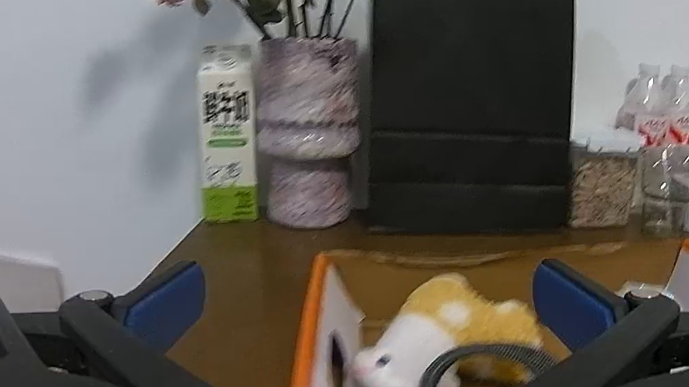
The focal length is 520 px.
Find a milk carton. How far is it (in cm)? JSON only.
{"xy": [229, 134], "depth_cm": 65.1}
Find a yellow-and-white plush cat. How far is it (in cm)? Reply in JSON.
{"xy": [464, 331], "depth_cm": 31.8}
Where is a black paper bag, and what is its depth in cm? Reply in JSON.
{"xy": [471, 103], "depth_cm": 62.1}
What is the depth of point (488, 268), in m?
0.404
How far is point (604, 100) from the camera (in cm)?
71.9
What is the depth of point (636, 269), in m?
0.405
